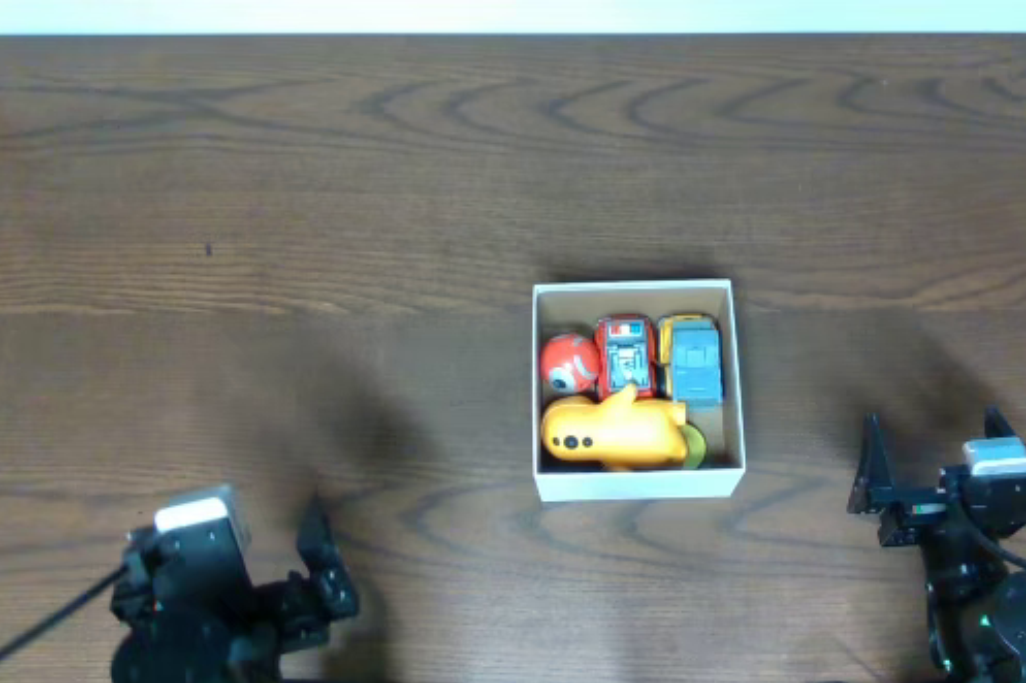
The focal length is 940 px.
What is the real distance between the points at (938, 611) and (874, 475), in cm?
10.7
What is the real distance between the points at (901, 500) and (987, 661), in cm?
12.4
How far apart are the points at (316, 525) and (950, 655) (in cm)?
44.9
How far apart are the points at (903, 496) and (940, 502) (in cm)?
2.7
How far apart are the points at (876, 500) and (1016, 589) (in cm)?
12.7
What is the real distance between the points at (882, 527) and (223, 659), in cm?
49.3
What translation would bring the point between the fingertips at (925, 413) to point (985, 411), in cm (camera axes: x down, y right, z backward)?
-0.2, 4.7, 0.3
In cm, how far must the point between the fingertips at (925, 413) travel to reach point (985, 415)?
4.7
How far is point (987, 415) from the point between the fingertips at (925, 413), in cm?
4.8
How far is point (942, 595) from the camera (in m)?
0.69
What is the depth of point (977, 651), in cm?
63.1
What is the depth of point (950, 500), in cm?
69.3
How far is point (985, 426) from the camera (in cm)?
76.0
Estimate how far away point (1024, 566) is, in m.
0.60
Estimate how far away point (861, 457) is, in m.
0.76
